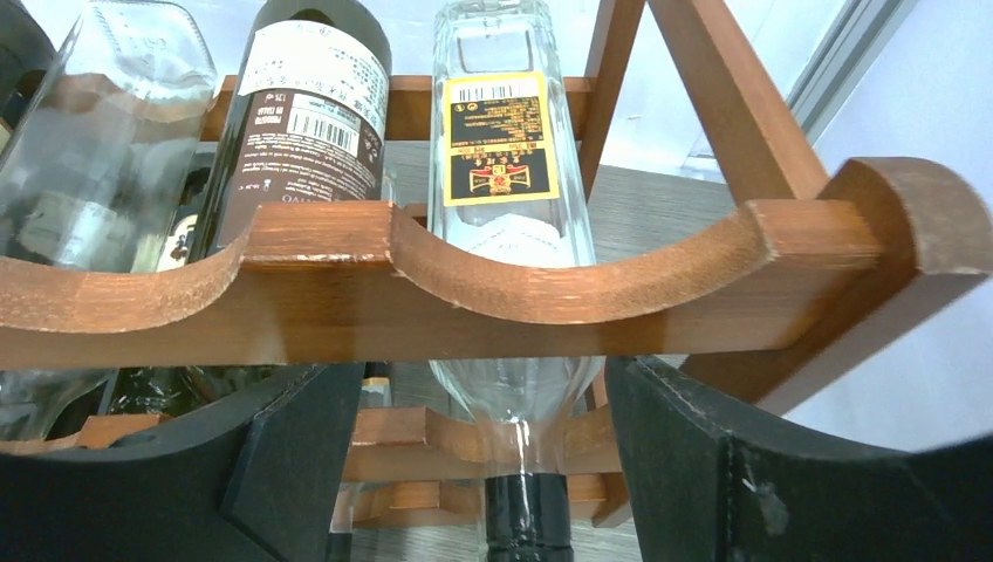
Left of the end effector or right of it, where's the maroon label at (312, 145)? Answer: Left, I think.
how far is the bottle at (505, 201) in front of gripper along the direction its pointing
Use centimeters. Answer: The bottle at (505, 201) is 6.6cm ahead.
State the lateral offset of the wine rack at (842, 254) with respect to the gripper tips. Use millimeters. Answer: Should be 68mm to the right.
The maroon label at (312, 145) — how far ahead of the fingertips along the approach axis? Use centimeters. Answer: Still 9.0cm.
